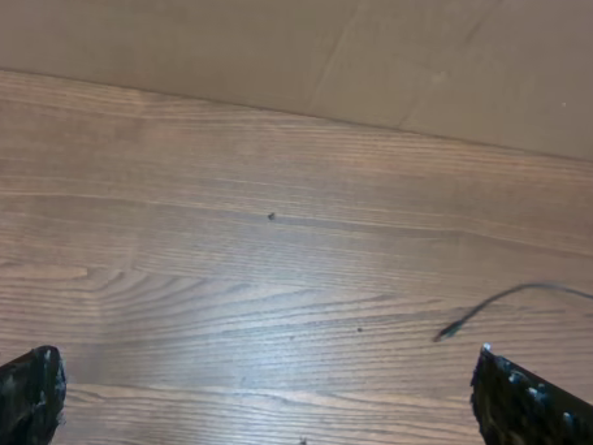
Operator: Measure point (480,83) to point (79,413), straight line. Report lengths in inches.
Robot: 24.2
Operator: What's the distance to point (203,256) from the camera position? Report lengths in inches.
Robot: 20.0
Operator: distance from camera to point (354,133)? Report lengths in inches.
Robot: 24.9
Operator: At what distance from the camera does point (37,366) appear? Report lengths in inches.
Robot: 3.2
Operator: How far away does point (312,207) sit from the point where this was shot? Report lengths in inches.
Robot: 22.4
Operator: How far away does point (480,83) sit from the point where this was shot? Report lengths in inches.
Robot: 22.3
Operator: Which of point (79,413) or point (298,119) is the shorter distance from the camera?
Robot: point (79,413)
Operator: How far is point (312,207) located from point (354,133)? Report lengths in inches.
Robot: 5.6
